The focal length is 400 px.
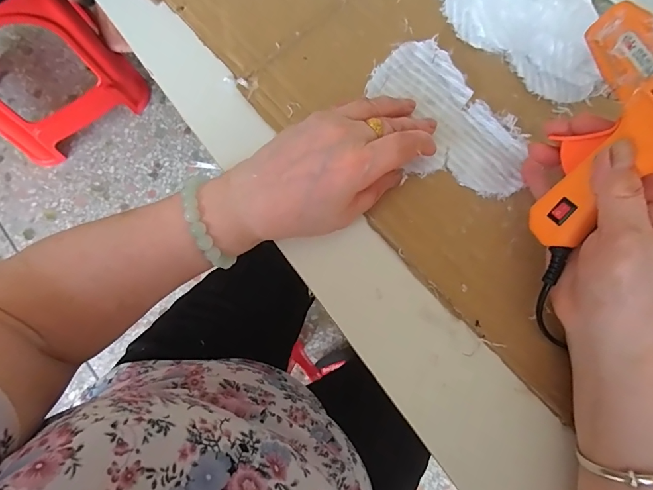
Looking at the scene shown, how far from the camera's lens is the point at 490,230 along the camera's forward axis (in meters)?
0.293

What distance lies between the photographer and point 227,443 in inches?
9.06

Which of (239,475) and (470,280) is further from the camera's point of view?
(470,280)

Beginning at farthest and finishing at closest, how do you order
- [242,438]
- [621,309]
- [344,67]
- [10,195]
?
[10,195] > [344,67] > [242,438] > [621,309]

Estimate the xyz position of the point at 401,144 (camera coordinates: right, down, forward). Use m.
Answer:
(0.047, -0.063, 0.249)

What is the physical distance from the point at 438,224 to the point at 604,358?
12.9 cm

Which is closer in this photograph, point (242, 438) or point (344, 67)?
point (242, 438)

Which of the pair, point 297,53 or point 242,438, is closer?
point 242,438

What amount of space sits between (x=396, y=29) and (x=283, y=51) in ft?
0.309

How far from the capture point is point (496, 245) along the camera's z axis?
290mm

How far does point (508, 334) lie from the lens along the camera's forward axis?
0.277 m

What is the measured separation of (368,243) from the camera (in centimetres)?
29.5

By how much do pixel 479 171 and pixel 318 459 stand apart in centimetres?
25.5

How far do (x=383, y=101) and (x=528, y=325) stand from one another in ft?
0.616

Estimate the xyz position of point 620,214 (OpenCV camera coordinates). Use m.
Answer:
(0.155, -0.016, 0.208)

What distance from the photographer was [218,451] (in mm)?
223

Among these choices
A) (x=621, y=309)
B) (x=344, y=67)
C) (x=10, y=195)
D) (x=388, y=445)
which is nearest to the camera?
(x=621, y=309)

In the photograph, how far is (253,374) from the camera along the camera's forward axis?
37.0cm

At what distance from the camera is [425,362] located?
0.279m

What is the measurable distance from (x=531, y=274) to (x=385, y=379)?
128 mm

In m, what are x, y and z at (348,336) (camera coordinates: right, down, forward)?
(0.015, 0.065, 0.283)

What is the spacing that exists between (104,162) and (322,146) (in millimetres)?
1124

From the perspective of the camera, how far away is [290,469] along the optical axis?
9.65 inches
